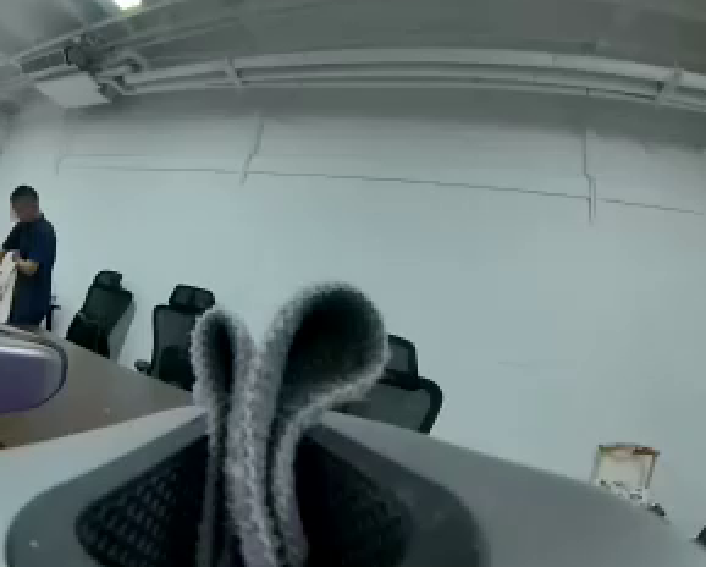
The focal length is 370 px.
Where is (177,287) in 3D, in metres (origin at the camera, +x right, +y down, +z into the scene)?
(-1.336, 0.056, 2.590)

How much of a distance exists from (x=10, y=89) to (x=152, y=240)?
12.373 feet

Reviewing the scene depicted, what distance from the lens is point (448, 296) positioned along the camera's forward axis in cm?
240.1

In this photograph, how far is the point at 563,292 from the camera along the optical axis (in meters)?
2.252

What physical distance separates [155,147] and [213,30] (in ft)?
4.304

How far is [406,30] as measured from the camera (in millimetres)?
2404

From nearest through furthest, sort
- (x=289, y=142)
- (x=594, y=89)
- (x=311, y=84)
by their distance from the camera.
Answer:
(x=594, y=89) → (x=311, y=84) → (x=289, y=142)

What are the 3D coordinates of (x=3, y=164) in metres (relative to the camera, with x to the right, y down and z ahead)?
(-5.361, -1.711, 3.823)

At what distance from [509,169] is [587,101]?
2.730ft

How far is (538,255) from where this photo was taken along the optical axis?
231.4cm

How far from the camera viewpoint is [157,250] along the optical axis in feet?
9.554

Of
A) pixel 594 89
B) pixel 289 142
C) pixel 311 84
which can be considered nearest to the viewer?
pixel 594 89

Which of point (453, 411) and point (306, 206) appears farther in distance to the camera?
point (306, 206)

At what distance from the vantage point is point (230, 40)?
265.1 cm

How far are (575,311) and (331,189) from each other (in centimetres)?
182.6

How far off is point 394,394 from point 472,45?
7.538 feet

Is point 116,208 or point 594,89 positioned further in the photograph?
point 116,208

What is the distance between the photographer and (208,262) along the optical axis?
9.136 ft

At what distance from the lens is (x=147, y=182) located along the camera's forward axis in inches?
120.42

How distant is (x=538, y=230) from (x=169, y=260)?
2827 millimetres

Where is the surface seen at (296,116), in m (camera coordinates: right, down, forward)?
(-0.431, -1.392, 2.813)

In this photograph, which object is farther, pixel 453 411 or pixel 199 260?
pixel 199 260

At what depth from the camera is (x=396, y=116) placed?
8.621ft
